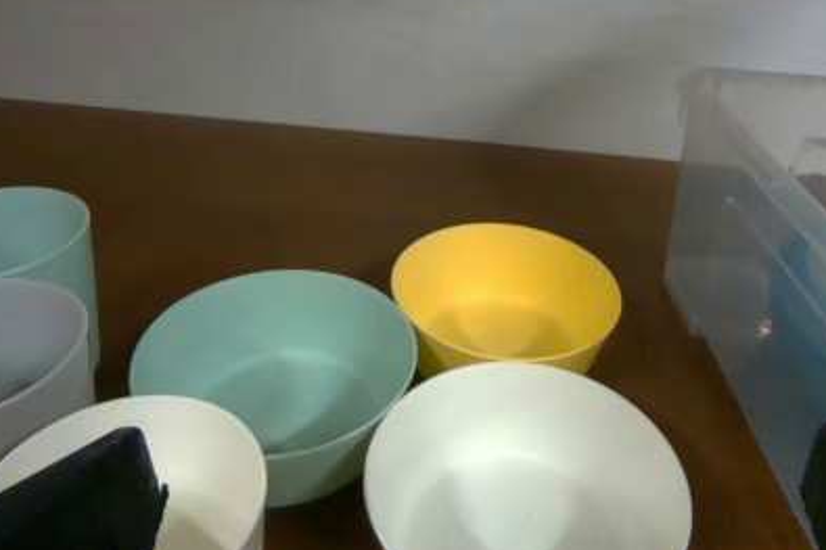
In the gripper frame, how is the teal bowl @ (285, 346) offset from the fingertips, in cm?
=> left 10.5 cm; down 13.9 cm; forward 21.4 cm
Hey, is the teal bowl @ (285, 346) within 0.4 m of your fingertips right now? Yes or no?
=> yes
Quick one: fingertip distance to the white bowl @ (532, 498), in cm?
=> 21.0 cm
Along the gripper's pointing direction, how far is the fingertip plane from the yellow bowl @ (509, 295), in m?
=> 0.277 m
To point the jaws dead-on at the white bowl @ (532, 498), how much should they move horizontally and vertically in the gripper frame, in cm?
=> right 1.8 cm; down 16.0 cm
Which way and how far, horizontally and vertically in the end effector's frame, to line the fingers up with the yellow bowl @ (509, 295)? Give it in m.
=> right 0.012 m; down 0.148 m
